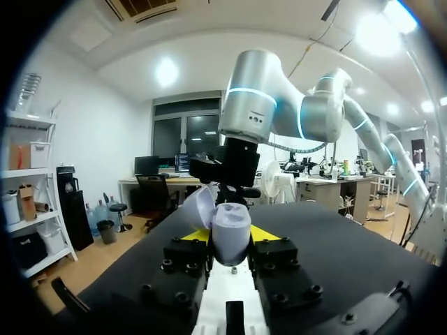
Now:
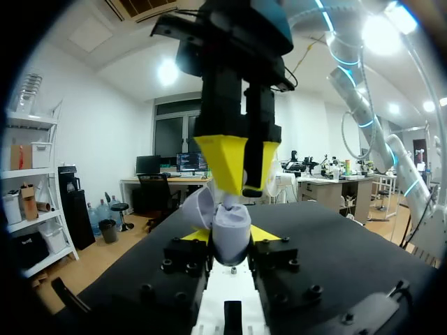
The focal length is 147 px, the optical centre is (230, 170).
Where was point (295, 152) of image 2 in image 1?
[293, 153]
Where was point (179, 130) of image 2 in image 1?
[177, 130]
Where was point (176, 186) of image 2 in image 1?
[174, 187]
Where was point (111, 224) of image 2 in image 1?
[109, 225]
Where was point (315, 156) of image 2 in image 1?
[313, 157]
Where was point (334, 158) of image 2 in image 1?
[332, 158]
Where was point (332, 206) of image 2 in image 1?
[331, 206]
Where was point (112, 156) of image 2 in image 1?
[111, 157]
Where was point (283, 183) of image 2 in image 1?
[282, 183]
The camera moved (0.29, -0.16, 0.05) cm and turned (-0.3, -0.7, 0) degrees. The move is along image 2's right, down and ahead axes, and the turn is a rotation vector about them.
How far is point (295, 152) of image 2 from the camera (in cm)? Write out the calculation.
In image 1: (293, 153)
Lens distortion: too large to triangulate
Estimated depth ~ 194.6 cm
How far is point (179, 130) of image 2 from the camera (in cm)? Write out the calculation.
In image 1: (177, 130)
Lens distortion: small
With the camera's turn undone = (177, 130) rotated by (0.3, 0.7, 0) degrees = (179, 129)
Shift in y = 129 - 130 = -1 px, too small to triangulate
Estimated depth ~ 303.8 cm
